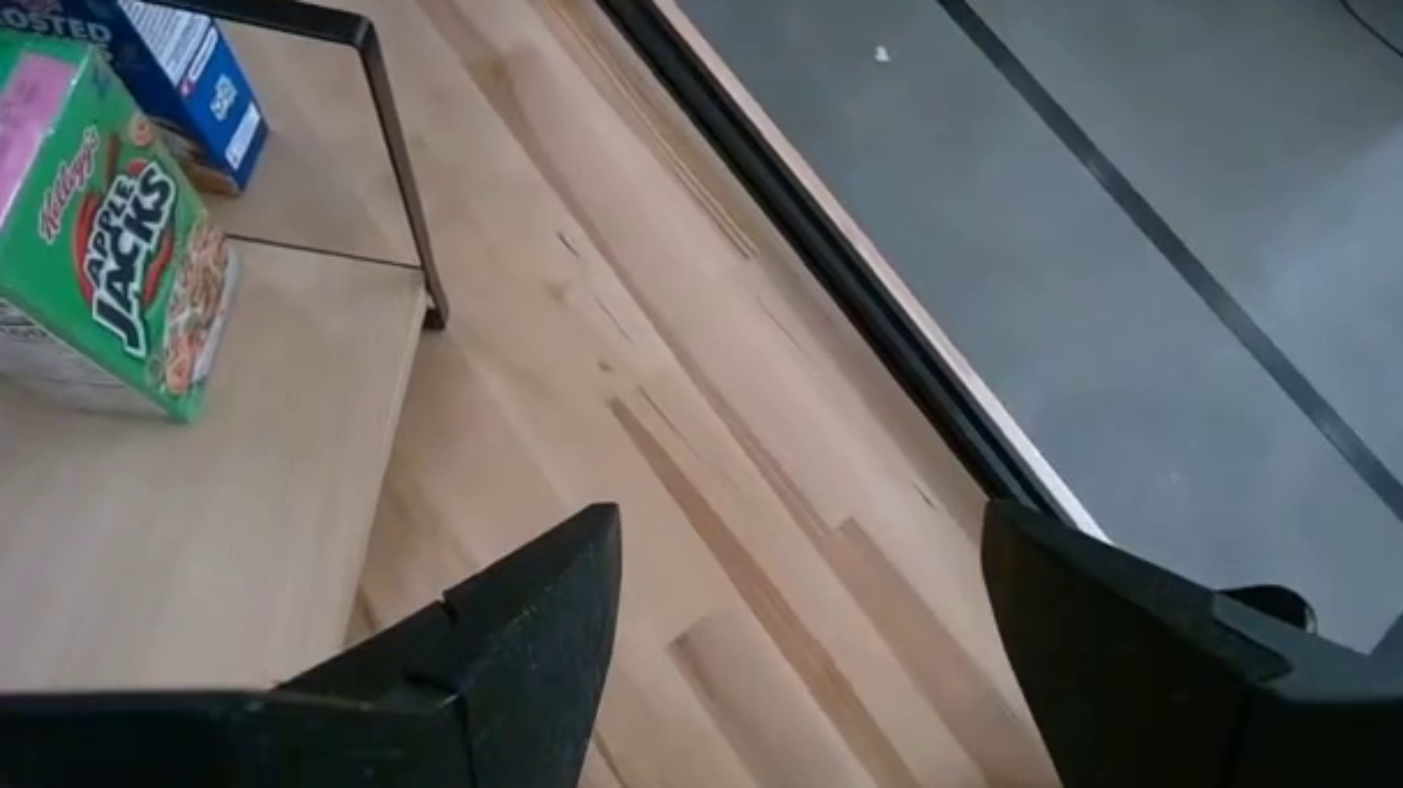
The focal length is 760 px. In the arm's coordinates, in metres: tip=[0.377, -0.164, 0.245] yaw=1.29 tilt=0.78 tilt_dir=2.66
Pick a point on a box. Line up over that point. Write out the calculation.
Box: at (112, 264)
Going straight down, the gripper lands at: (656, 658)
Offset right in the image ≈ -0.182 m
Offset up in the image ≈ 0.101 m
Image right, in the arm's axes = (cos(yaw), sin(yaw)) = (cos(1.29), sin(1.29)) = (0.277, 0.961)
Image up, in the arm's axes = (-sin(yaw), cos(yaw)) = (-0.961, 0.277)
Move = offset right × image right + offset up × image up = -0.182 × (0.277, 0.961) + 0.101 × (-0.961, 0.277) = (-0.147, -0.147) m
Goal = tip + move = (0.377, -0.164) + (-0.147, -0.147) = (0.230, -0.311) m
Distance to move = √((-0.147)² + (-0.147)²) = 0.208 m
Lined up before moving (within 0.02 m)? 0.208 ≥ 0.02, so no
